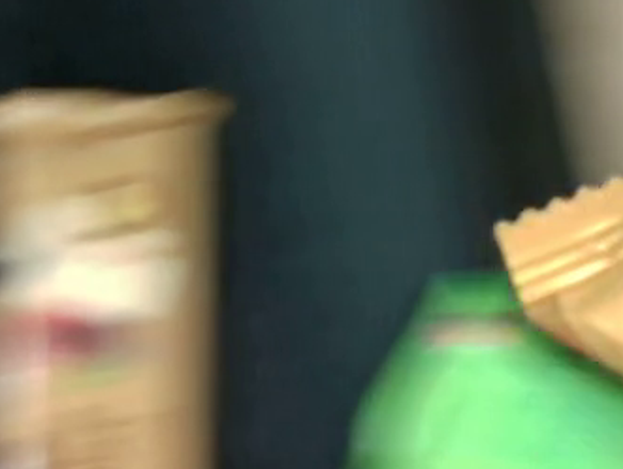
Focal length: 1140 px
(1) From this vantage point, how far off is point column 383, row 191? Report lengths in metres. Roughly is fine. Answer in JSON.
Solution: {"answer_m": 0.39}
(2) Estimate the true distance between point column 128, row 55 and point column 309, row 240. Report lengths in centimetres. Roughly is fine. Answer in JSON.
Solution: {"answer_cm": 9}
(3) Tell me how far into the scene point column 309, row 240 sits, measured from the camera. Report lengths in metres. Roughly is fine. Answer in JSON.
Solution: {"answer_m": 0.38}
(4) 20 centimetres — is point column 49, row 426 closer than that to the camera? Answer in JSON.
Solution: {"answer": false}
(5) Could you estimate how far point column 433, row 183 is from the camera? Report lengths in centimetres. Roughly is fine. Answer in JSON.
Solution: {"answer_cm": 40}
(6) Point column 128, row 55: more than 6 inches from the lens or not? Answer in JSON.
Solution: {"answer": true}
